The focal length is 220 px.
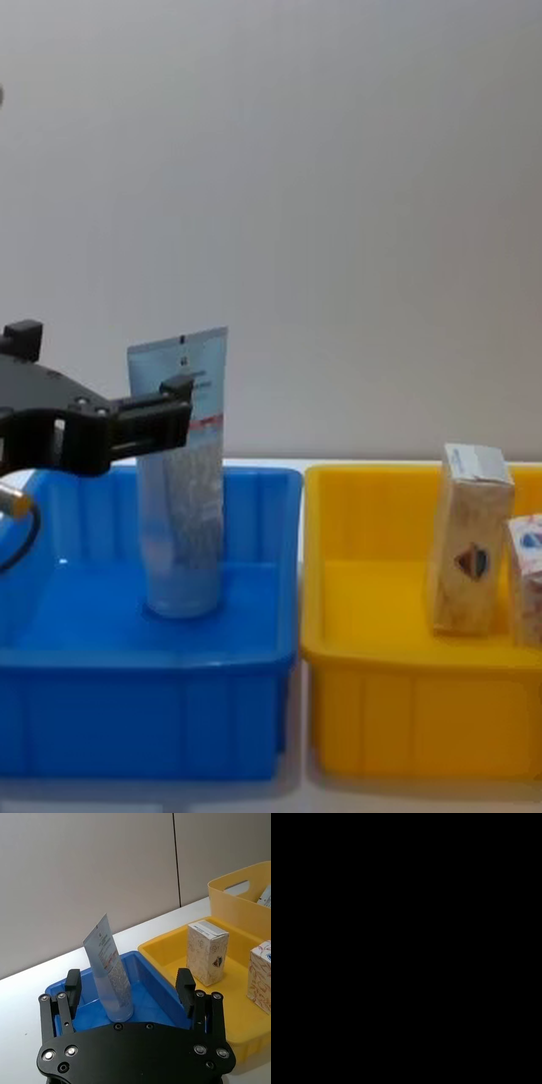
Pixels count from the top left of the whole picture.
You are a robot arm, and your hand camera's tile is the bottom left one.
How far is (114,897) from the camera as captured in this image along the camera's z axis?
53.5cm

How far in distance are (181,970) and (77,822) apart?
37.6cm

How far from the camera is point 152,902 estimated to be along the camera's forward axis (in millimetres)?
602

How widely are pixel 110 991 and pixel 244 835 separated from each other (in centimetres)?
62.4

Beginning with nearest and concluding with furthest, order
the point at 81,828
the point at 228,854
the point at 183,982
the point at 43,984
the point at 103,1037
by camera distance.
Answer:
the point at 103,1037
the point at 183,982
the point at 81,828
the point at 43,984
the point at 228,854

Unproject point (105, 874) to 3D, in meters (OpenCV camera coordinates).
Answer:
(-0.068, -0.166, 0.492)

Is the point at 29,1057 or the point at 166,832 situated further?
the point at 166,832

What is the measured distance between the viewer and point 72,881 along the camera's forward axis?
46.2 cm

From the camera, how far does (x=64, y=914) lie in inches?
19.28

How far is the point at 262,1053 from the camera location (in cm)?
28.9

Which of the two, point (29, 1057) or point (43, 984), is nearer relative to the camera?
point (29, 1057)

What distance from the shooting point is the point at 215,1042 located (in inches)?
4.53

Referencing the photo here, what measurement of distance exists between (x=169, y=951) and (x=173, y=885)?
9.74 inches

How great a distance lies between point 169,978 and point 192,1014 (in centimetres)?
16.9

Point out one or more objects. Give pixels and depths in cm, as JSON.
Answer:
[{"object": "tube", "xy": [108, 974], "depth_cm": 26.1}]

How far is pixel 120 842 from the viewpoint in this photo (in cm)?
47.4

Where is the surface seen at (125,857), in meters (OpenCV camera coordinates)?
(-0.024, -0.203, 0.497)

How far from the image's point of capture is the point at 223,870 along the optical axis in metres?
0.67
